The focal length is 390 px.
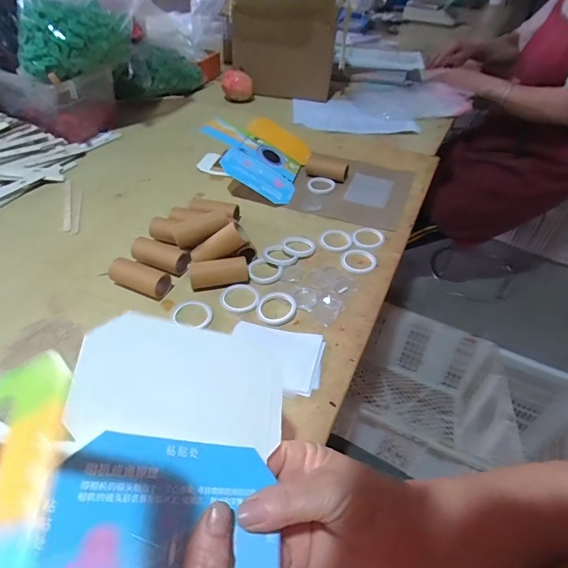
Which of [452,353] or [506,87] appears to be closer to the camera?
[452,353]

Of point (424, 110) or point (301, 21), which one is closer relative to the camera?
point (301, 21)

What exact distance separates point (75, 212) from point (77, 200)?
34mm

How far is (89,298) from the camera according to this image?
0.484 metres

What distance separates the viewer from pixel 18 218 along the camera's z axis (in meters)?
0.588

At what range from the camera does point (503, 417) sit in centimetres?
70.7

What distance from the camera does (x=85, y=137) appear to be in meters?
0.789

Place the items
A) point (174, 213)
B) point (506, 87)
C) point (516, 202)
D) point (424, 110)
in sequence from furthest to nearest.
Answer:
point (516, 202)
point (506, 87)
point (424, 110)
point (174, 213)

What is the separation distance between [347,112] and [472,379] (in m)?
0.754

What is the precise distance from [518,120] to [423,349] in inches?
26.77

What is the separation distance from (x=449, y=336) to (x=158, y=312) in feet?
2.638

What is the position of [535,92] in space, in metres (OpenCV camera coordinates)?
(0.654, -0.497, 1.018)

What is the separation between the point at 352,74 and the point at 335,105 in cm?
27.0

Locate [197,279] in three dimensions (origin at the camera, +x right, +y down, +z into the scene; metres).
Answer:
(-0.108, -0.005, 0.491)

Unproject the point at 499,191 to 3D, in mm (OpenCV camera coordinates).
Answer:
(661, -283, 1201)

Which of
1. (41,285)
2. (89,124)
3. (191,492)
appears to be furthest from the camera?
(89,124)

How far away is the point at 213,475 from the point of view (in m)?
0.221

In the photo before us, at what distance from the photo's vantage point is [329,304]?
0.477 m

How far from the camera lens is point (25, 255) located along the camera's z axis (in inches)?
21.06

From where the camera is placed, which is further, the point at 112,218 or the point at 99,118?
the point at 99,118

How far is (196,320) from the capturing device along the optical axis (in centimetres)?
45.5

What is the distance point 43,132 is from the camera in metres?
0.733

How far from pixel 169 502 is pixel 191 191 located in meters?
0.545
